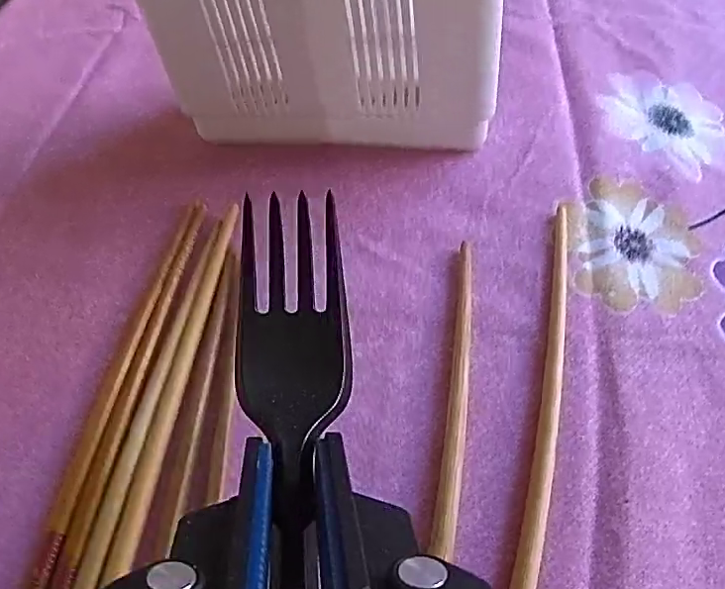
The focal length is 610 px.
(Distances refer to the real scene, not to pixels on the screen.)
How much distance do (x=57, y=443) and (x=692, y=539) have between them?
8.50 inches

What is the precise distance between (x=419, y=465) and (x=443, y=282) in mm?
67

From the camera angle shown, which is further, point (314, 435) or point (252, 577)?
point (314, 435)

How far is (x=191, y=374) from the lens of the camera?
0.202 metres

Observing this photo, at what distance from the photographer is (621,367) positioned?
0.193m

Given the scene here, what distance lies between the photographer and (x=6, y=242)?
0.817ft

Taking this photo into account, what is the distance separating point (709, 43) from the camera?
29.2cm

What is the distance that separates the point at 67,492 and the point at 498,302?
6.37 inches

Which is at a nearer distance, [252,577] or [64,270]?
[252,577]

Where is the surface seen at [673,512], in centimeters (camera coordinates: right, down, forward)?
(9.9, 6.6, 16.4)

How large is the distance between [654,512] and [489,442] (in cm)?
5.8

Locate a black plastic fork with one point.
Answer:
(293, 366)

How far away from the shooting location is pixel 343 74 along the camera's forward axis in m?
0.224

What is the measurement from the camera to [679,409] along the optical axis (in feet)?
0.599

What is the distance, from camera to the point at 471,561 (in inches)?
6.45

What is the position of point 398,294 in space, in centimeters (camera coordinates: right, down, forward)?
(1.3, 0.0, 21.6)

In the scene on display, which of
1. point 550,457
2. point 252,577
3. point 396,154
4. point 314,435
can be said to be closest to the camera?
point 252,577

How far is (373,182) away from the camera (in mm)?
246
